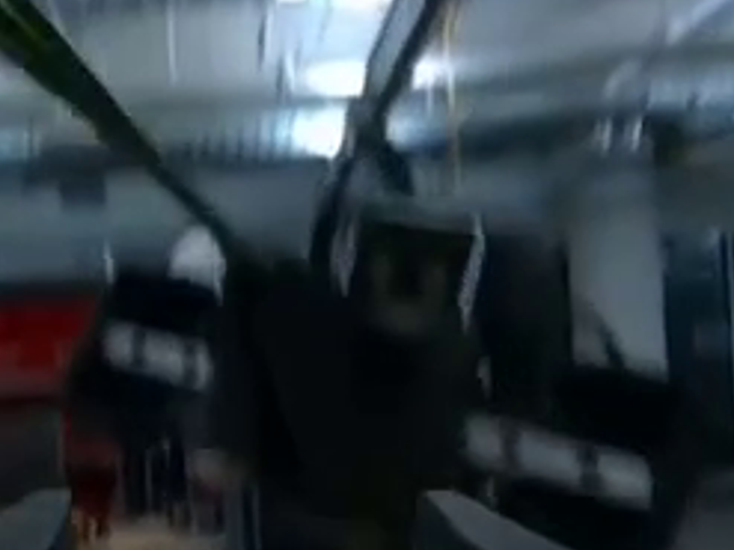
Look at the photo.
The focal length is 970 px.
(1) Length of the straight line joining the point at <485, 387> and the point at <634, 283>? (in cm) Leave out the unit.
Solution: 527.7
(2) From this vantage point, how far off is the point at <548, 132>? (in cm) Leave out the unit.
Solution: 539.1
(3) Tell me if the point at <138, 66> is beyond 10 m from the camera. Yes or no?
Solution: no
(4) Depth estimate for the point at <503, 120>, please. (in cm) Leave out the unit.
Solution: 526.1
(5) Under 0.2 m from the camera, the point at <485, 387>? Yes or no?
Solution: no
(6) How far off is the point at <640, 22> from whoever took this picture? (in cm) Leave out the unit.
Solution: 466.3
